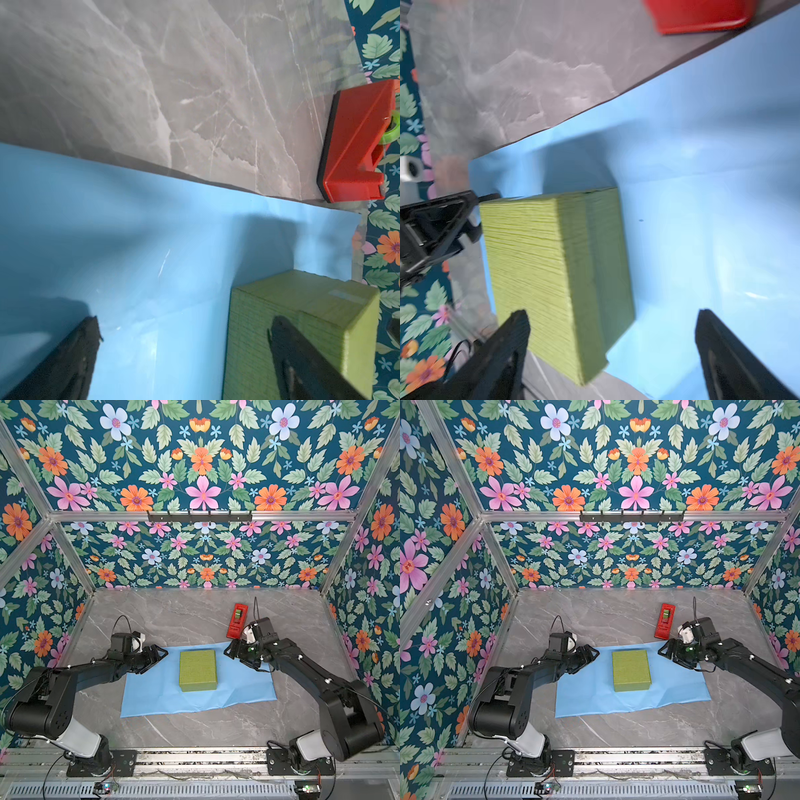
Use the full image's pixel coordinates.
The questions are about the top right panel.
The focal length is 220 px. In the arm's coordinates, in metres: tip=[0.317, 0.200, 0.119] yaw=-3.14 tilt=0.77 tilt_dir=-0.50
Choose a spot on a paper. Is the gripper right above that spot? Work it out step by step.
Paper: pixel (761, 207)
Where the gripper would land: (696, 248)
Offset right in the picture: about 0.040 m
Offset up in the picture: about 0.035 m
Picture right, in the arm's axes = (cos(yaw), sin(yaw)) = (cos(-3.14), sin(-3.14)) = (-1.000, -0.002)
Picture up, in the arm's axes = (-sin(yaw), cos(yaw)) = (0.002, -1.000)
Move = offset right * picture right + offset up * picture up = 0.040 * (-1.000, -0.002) + 0.035 * (0.002, -1.000) = (-0.040, -0.035) m
Goal = tip + move = (0.317, 0.200) + (-0.040, -0.035) = (0.277, 0.165) m
Length of the move = sqrt((-0.040)^2 + (-0.035)^2) = 0.053 m
Lined up (within 0.02 m)? 0.053 >= 0.02, so no
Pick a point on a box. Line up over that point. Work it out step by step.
Box: pixel (538, 257)
Where the gripper would land: (696, 248)
Offset right in the picture: about -0.094 m
Offset up in the picture: about -0.006 m
Picture right, in the arm's axes = (cos(yaw), sin(yaw)) = (cos(-3.14), sin(-3.14)) = (-1.000, -0.002)
Picture up, in the arm's axes = (-sin(yaw), cos(yaw)) = (0.002, -1.000)
Move = offset right * picture right + offset up * picture up = -0.094 * (-1.000, -0.002) + (-0.006) * (0.002, -1.000) = (0.094, 0.006) m
Goal = tip + move = (0.317, 0.200) + (0.094, 0.006) = (0.411, 0.206) m
Length of the move = sqrt(0.094^2 + 0.006^2) = 0.094 m
Lined up to begin with (within 0.02 m)? 0.094 >= 0.02, so no
